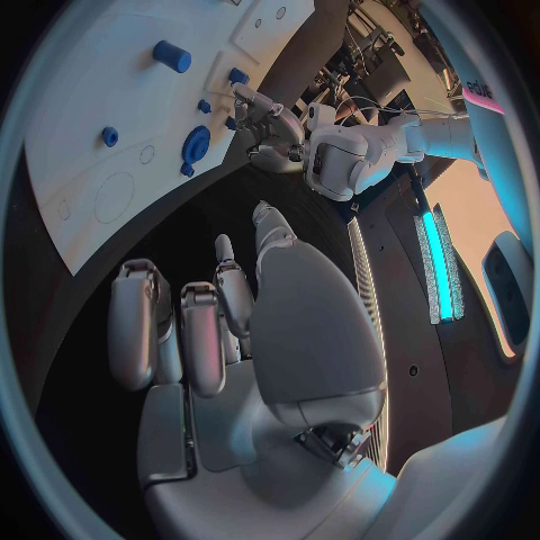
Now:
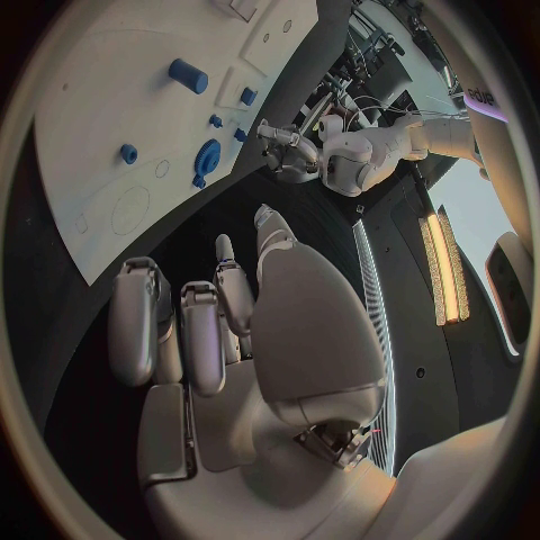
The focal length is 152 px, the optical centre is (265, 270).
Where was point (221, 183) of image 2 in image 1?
[211, 174]
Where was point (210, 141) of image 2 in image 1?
[199, 127]
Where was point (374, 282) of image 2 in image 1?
[367, 282]
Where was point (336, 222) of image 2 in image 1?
[331, 219]
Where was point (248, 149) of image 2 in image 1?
[240, 139]
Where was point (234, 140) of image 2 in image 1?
[225, 128]
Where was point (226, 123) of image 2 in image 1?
[216, 109]
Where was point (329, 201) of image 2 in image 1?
[324, 198]
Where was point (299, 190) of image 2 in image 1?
[295, 187]
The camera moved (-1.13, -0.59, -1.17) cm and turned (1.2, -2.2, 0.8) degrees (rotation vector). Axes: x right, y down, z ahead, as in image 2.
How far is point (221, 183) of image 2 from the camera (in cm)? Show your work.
Match in image 1: (211, 174)
Lens distortion: too large to triangulate
Depth by eye ~ 40.6 cm
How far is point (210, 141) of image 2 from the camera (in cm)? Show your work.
Match in image 1: (199, 127)
Lens distortion: too large to triangulate
Depth by eye ~ 21.5 cm
